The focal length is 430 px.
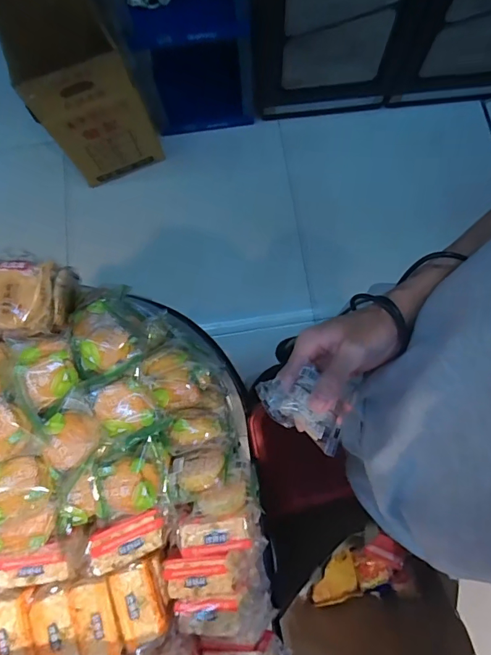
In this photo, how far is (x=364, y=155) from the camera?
1.617 meters

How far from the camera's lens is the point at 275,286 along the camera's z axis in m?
1.998

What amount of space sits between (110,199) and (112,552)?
1431mm

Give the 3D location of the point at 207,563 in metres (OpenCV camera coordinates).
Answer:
(-0.037, 0.236, 0.464)

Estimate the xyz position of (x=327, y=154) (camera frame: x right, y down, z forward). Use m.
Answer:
(0.327, -0.689, 1.641)

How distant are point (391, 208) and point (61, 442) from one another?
5.487ft

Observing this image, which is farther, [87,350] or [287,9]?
[287,9]

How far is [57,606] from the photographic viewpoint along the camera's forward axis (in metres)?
0.454

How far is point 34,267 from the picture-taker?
0.494m

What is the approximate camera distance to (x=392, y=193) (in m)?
1.721

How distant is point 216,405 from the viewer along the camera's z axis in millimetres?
528

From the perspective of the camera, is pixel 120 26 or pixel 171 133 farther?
pixel 171 133

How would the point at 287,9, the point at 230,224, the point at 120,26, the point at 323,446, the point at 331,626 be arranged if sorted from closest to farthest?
1. the point at 323,446
2. the point at 331,626
3. the point at 287,9
4. the point at 120,26
5. the point at 230,224

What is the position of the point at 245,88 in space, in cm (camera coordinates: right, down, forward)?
(0.1, -80.7, 138.8)

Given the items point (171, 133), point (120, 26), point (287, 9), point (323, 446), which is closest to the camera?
point (323, 446)

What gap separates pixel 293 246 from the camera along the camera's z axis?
6.213 feet

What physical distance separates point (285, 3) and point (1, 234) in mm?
1797

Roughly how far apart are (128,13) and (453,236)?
149.0 centimetres

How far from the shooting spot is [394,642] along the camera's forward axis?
74.4cm

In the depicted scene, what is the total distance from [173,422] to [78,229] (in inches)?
57.90

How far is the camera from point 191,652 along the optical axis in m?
0.460

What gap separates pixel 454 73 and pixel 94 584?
159.7 centimetres

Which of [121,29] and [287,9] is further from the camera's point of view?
[121,29]
